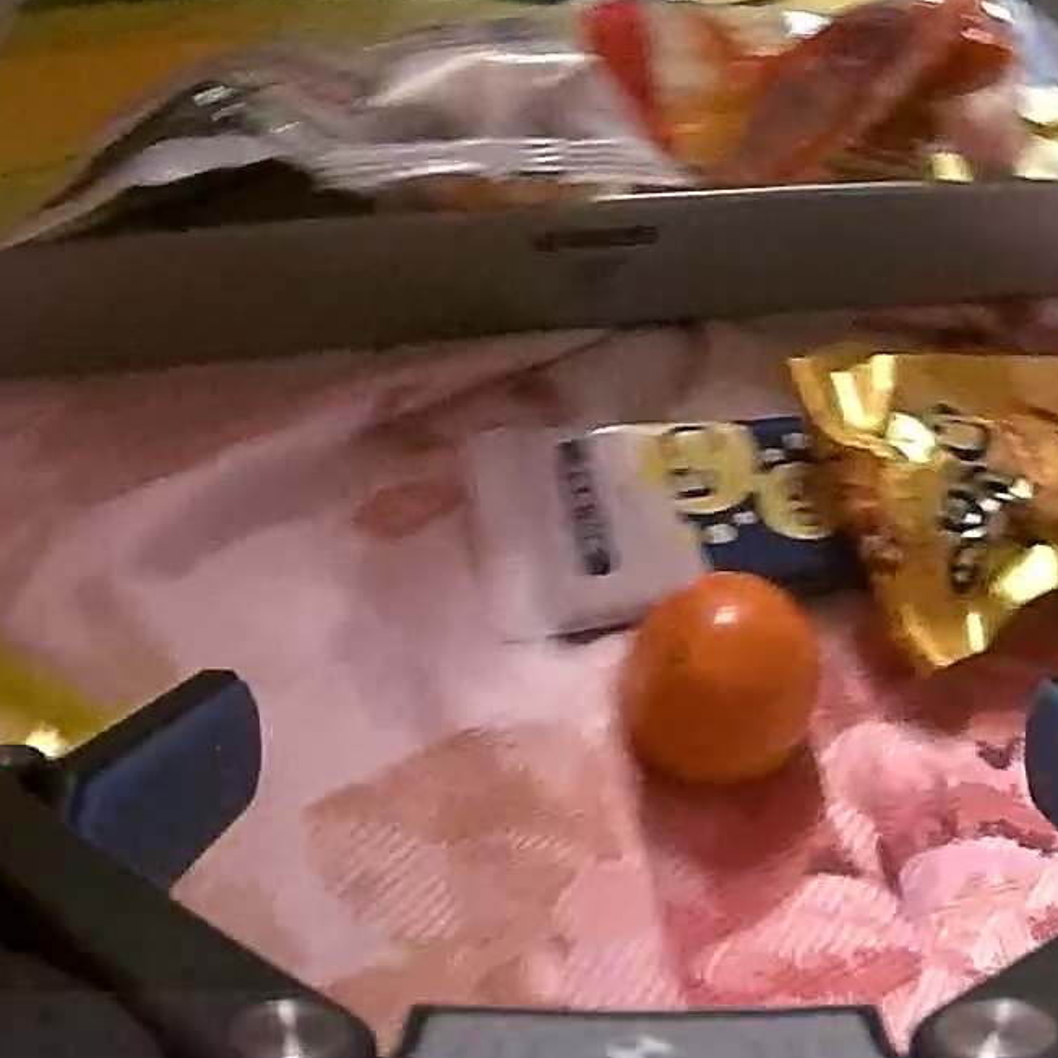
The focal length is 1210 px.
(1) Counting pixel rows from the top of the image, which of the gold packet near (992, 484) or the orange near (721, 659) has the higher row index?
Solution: The orange
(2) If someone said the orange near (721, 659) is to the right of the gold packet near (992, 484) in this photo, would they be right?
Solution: No
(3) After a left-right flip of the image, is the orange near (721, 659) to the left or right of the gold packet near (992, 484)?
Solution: Right
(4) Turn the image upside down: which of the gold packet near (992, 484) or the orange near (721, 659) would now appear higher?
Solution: The orange
